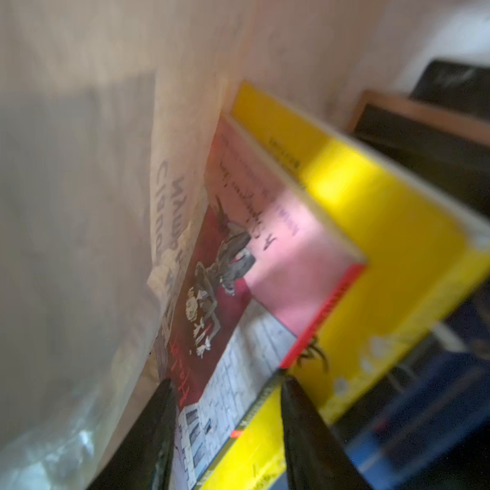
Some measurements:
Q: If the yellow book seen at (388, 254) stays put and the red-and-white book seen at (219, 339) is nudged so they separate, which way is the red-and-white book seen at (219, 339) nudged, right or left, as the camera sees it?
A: left
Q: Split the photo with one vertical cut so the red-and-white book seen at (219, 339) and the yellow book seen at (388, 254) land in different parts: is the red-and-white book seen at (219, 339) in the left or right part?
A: left
